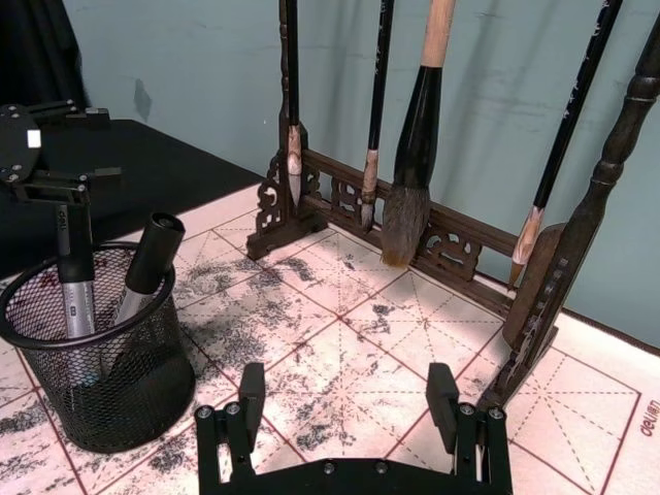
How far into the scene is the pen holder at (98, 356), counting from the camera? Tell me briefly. The z-distance from the camera to the pen holder at (98, 356) is 20.0 centimeters.
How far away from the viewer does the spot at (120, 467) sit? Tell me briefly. The spot at (120, 467) is at a depth of 23.6 centimeters.
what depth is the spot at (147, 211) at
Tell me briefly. The distance between the lens and the spot at (147, 211) is 48.6 centimeters.
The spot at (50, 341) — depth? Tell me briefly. Along the camera's viewing axis, the spot at (50, 341) is 18.7 centimeters out.
